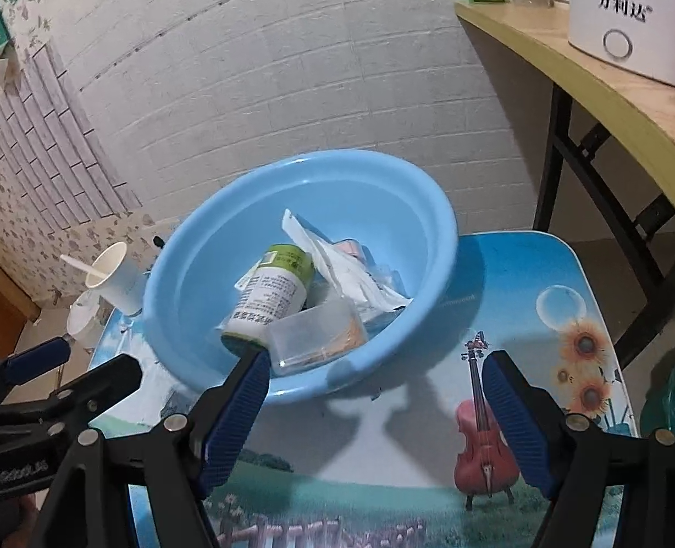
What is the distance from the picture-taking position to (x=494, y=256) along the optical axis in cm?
30.4

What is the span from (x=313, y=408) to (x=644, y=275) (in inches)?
15.34

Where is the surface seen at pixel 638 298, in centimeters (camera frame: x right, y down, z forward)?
(83.7, 7.8, 66.0)

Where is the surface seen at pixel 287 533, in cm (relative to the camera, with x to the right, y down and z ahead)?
(-4.2, 18.6, 18.8)

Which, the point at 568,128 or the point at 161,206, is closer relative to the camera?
the point at 568,128

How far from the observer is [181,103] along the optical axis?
2.026ft

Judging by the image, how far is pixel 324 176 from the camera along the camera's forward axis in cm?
33.1

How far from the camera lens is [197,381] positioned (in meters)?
0.181

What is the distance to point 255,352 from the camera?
10.9 cm

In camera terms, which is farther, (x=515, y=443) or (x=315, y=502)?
(x=315, y=502)

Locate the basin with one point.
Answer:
[428, 238]

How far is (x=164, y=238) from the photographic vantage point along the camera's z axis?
95.9 cm

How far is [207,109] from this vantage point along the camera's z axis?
629 mm

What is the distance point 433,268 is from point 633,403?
0.825m

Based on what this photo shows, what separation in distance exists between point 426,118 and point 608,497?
0.668 metres

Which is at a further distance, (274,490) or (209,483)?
(274,490)

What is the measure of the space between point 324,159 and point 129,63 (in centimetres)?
60.8

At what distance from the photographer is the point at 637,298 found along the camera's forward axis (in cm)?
66.2
